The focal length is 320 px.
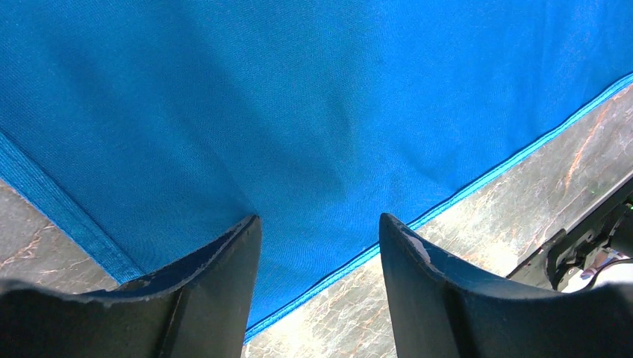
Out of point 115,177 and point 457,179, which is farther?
point 457,179

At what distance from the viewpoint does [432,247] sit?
3.97 inches

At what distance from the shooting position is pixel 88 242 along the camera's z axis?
0.398ft

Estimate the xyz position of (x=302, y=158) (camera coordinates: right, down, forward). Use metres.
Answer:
(-0.009, -0.010, 0.149)

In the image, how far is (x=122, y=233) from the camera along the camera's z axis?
12.6 centimetres

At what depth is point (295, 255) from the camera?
0.172 metres

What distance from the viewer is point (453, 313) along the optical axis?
0.211 ft

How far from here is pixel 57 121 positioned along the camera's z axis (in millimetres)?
102

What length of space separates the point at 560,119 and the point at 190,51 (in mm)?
250

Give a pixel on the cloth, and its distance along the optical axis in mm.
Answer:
(223, 112), 124 mm

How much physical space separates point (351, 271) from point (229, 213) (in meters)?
0.092

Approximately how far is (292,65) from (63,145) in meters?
0.084

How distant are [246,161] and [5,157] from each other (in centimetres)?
7.7

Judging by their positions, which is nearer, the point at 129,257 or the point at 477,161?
the point at 129,257

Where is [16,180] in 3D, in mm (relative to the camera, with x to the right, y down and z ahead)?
(-99, 0, 103)

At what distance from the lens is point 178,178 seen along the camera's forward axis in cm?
12.7

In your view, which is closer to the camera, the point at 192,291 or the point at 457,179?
the point at 192,291

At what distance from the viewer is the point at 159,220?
13.1 cm
